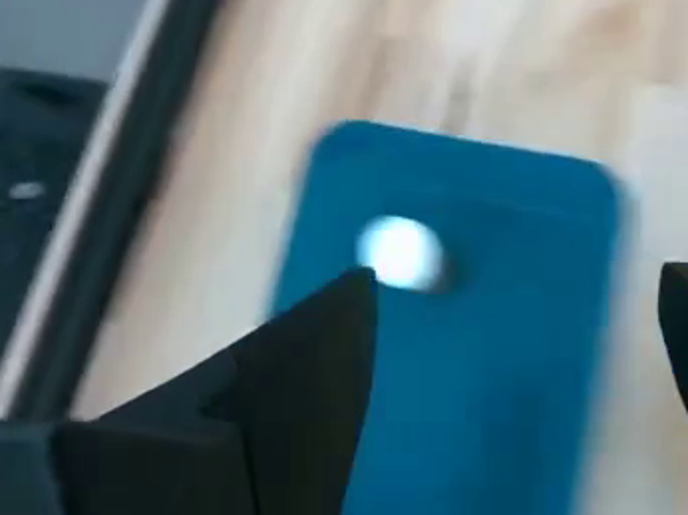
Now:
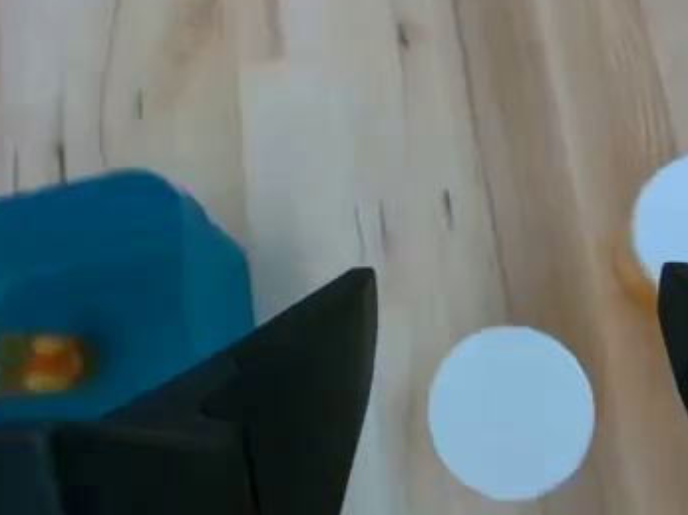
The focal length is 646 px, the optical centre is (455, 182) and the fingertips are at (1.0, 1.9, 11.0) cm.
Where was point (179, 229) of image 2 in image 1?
[562, 205]
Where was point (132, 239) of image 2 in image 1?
[519, 198]
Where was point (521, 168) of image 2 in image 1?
out of view
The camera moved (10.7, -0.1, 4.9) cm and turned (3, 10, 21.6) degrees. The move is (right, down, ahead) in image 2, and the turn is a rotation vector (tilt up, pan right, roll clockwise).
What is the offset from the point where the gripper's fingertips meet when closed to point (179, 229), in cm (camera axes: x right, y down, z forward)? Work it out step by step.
Match in image 1: (562, 205)
Lens distortion: small
Corrected for the turn = (562, 205) rotated by (-3, -10, -21.6) degrees = (458, 218)
Disparity in x = 458 - 179 = 279 px
Pixels from centre = 458 - 455 = 3 px
Depth = (focal length * move right - pixels from centre * move ahead) / disparity = (646 * 10.7 - 3 * 4.9) / 279 = (6912.2 - 14.7) / 279 = 6897.5 / 279 = 24.7 cm
Right of the camera = (x - centre x) * depth / focal length = (179 - 455) * 24.7 / 646 = -10.6 cm
Down from the camera = (y - centre y) * depth / focal length = (229 - 182) * 24.7 / 646 = 1.8 cm
Offset = (right, down, depth) - fingertips = (-10.6, 1.8, 24.7) - (1.0, 1.9, 11.0) = (-11.6, -0.1, 13.7) cm
Is that point where the fingertips would close? no
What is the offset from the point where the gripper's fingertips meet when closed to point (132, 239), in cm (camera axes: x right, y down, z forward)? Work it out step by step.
Match in image 1: (519, 198)
Lens distortion: small
Corrected for the turn = (519, 198) rotated by (-3, -10, -21.6) degrees = (416, 227)
Disparity in x = 416 - 132 = 284 px
Pixels from centre = 416 - 455 = -39 px
Depth = (focal length * move right - pixels from centre * move ahead) / disparity = (646 * 10.7 - (-39) * 4.9) / 284 = (6912.2 - (-191.1)) / 284 = 7103.3 / 284 = 25.0 cm
Right of the camera = (x - centre x) * depth / focal length = (132 - 455) * 25.0 / 646 = -12.5 cm
Down from the camera = (y - centre y) * depth / focal length = (239 - 182) * 25.0 / 646 = 2.2 cm
Offset = (right, down, depth) - fingertips = (-12.5, 2.2, 25.0) - (1.0, 1.9, 11.0) = (-13.5, 0.3, 14.0) cm
Is that point where the fingertips would close? no
